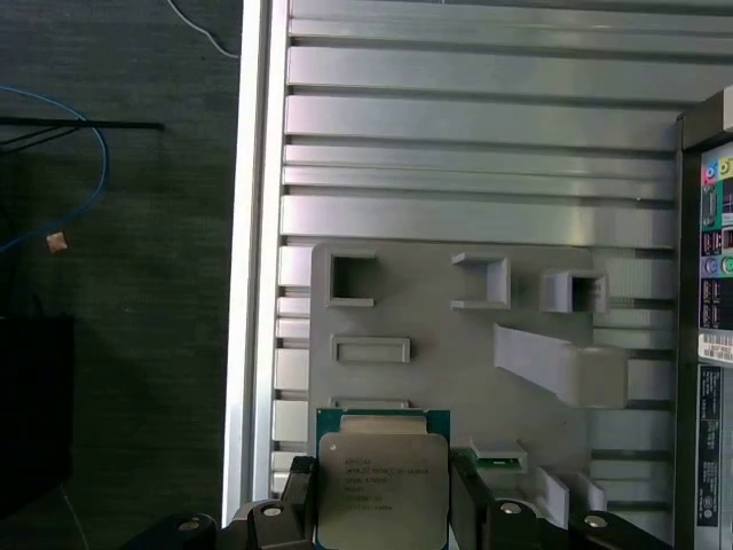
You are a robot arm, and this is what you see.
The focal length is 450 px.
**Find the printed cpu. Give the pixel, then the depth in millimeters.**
x=383, y=480, 141 millimetres

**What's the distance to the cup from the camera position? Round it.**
no cup in this image

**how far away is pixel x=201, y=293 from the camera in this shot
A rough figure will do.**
1183 millimetres

